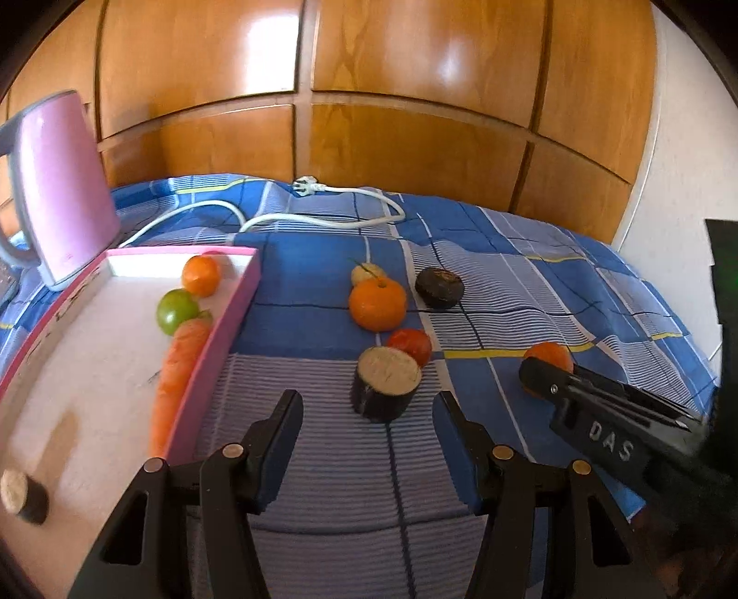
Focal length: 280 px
teleop here, will the small orange @ 377,302 fit between the pads at 7 cm open? Yes or no?
=> Yes.
How much distance lies between the red tomato @ 413,342 and the small orange @ 377,302, point to point in centimeters?
=> Around 3.8 cm, point to point.
Camera-to-green fruit @ 178,306 range in centimeters?
=> Close to 15.3 cm.
